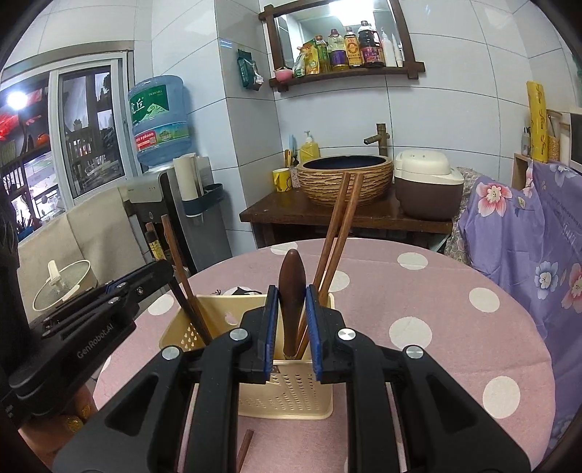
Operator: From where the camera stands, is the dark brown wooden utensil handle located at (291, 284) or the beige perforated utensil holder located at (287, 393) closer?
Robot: the dark brown wooden utensil handle
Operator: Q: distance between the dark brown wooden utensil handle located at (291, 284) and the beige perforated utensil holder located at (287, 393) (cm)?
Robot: ~11.6 centimeters
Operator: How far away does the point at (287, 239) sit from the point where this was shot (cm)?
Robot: ~95.2 centimeters
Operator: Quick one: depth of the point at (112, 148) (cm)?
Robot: ~77.9 centimeters
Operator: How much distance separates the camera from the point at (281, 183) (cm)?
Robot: ~107.7 centimeters
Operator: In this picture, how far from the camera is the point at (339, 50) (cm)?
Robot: ~73.5 centimeters
